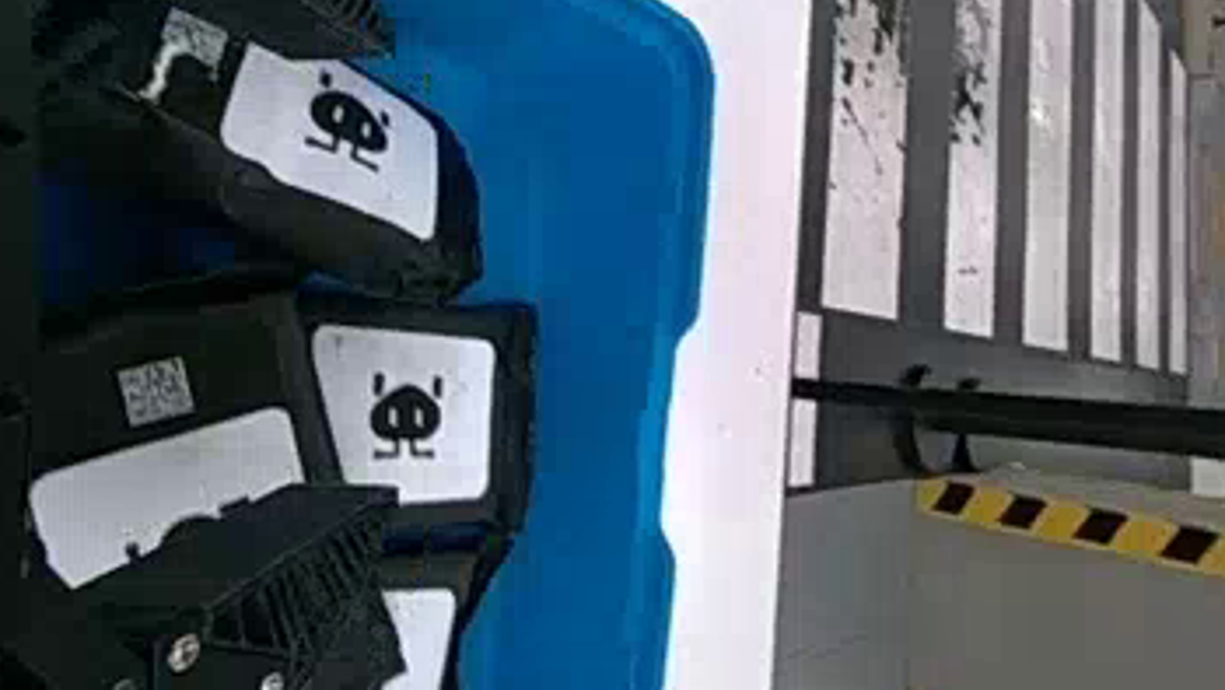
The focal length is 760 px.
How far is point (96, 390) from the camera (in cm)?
18.0
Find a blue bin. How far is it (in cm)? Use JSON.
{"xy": [544, 54], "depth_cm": 29.8}
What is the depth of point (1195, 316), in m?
5.591
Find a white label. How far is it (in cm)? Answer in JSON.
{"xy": [344, 141], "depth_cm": 22.4}
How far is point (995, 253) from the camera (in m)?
2.803
